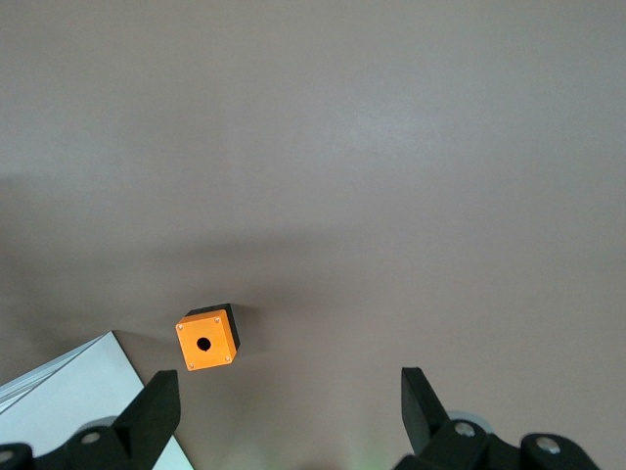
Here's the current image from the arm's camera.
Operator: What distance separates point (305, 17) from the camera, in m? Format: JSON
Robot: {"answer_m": 0.557}
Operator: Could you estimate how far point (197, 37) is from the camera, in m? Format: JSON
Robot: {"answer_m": 0.566}
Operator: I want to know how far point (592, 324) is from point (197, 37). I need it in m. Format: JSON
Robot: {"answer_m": 0.782}
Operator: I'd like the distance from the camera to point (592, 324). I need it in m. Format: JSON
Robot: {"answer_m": 0.625}
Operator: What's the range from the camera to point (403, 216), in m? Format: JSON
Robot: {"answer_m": 0.603}
